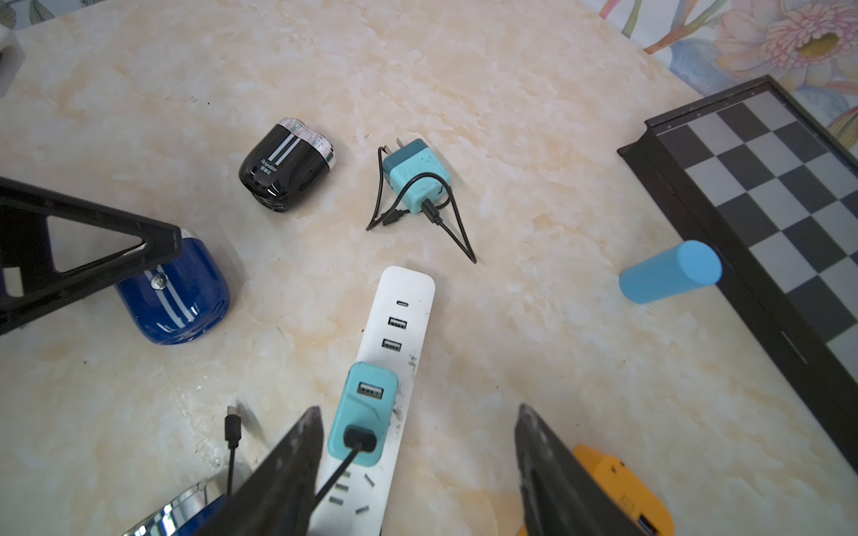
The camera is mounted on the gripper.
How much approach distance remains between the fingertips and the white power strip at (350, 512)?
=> Approx. 37 millimeters
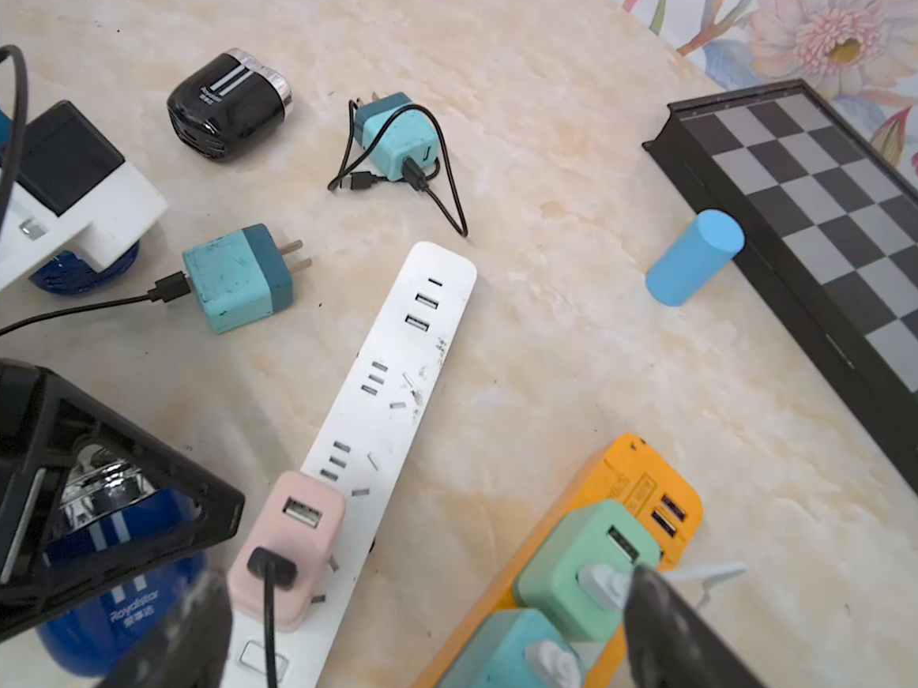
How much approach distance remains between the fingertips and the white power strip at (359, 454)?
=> Approx. 120 millimeters
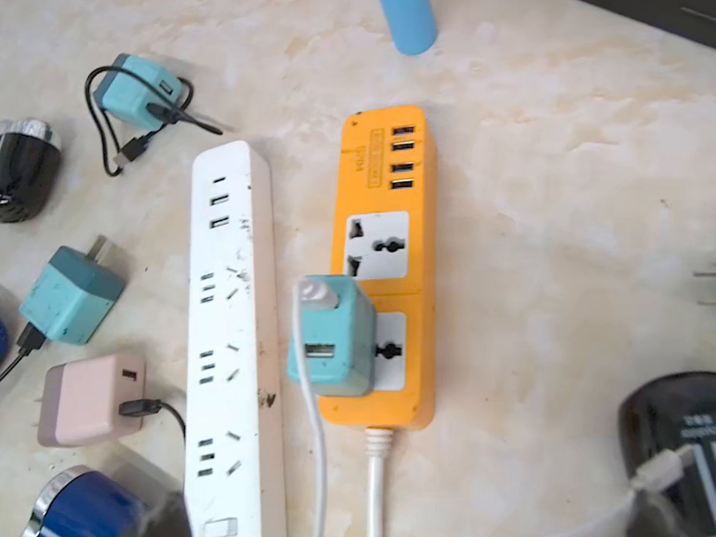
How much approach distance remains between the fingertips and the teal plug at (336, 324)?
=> Approx. 99 millimeters
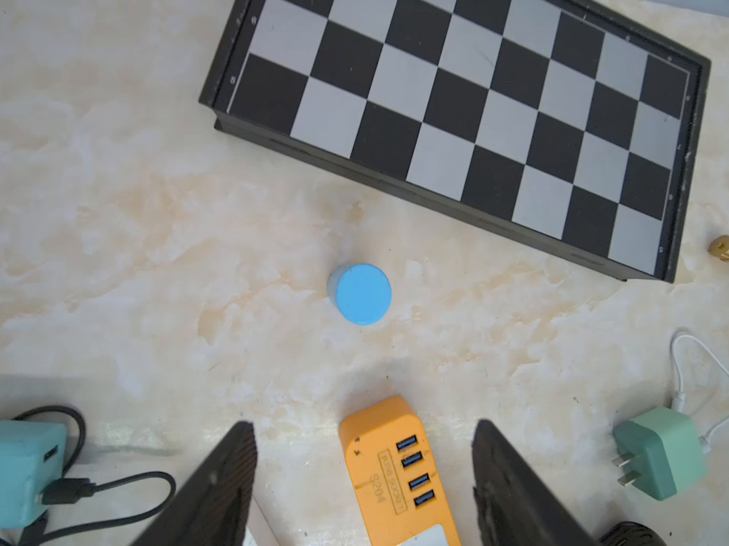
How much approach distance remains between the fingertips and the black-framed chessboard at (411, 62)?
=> Approx. 180 millimeters
